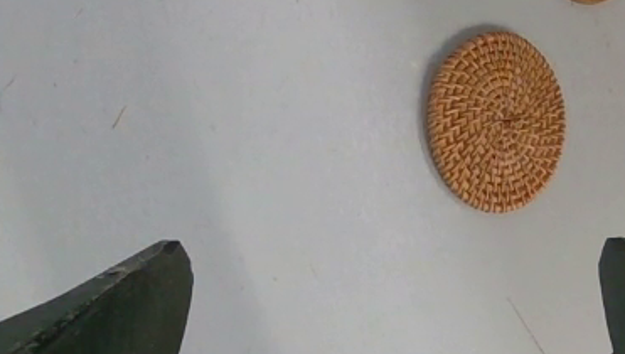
Checking the point at <245, 135> against the point at <592, 337>, the one with less depth is the point at <245, 135>.
Measured from the camera, the point at <607, 64> sits behind the point at <5, 198> by 16.2 centimetres.
The camera depth at the point at <273, 203> is 32.5 centimetres.
In the real scene, the point at <245, 135> and the point at <482, 267> are separated by 15.4 centimetres, point to point.
